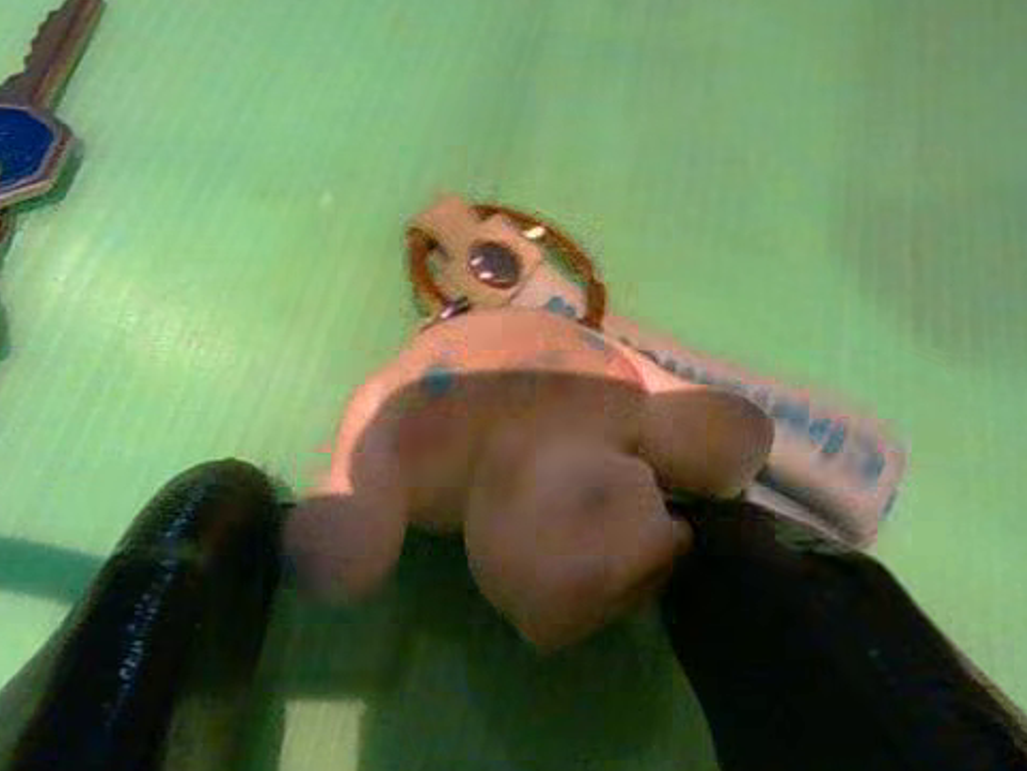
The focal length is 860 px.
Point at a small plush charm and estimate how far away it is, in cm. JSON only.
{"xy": [515, 432], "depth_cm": 9.5}
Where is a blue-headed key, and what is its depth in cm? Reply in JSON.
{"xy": [7, 133], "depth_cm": 12.2}
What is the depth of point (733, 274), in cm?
12.1
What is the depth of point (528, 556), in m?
0.090
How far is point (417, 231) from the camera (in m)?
0.118
